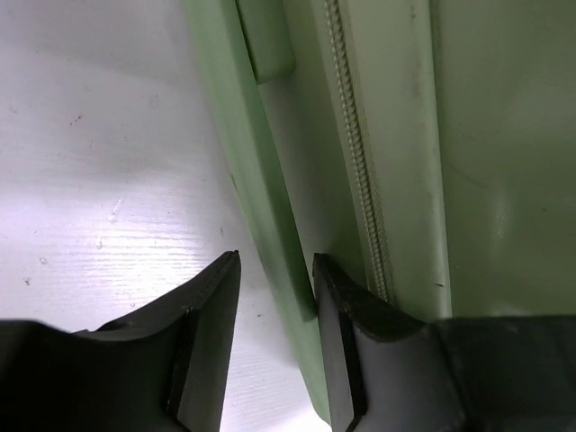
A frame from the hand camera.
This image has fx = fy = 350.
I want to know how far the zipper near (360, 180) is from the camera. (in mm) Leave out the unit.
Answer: 111
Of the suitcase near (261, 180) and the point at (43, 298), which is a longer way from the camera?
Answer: point at (43, 298)
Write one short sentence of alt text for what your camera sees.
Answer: Two black gripper fingers sit on either side of a long green strip, next to a larger green object on a pale surface.
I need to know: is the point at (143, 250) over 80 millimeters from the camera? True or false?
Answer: True
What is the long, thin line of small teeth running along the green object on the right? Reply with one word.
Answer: Zipper
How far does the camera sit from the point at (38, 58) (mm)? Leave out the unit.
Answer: 137
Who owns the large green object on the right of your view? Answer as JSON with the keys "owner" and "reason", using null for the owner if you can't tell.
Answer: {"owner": null, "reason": "I can't tell who owns it from the photo."}
